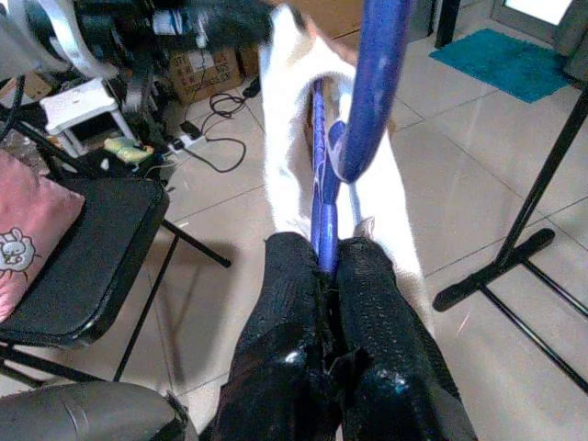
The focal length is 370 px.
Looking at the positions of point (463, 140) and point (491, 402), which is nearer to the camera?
point (491, 402)

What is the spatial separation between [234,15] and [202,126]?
1.44 metres

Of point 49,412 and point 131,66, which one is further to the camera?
point 49,412

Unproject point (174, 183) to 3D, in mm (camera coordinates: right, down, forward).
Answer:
(-461, -130, 1387)

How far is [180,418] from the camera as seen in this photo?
59.9 centimetres

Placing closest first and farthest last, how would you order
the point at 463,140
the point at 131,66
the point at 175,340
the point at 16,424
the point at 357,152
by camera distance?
the point at 357,152
the point at 131,66
the point at 16,424
the point at 175,340
the point at 463,140

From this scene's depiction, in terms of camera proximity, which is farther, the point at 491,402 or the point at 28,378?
the point at 28,378

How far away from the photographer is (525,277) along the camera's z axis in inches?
36.04

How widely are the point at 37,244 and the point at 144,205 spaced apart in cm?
21.1

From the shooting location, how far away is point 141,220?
30.92 inches

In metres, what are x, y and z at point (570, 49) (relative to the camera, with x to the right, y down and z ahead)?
(0.903, -0.559, 1.226)

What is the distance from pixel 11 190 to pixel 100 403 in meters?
0.44

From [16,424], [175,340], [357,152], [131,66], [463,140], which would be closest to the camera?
[357,152]

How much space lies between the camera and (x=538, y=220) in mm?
1007

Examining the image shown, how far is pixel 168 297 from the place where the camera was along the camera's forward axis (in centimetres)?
107.0

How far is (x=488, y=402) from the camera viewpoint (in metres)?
0.76

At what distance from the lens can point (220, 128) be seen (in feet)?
5.09

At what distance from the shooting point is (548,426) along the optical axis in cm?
71.7

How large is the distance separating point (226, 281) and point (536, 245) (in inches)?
32.41

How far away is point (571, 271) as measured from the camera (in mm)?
902

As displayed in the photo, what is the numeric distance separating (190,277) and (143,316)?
0.20 m

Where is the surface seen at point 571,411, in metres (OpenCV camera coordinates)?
(0.538, 0.377, 0.729)

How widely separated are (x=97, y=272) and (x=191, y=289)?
38.5 centimetres
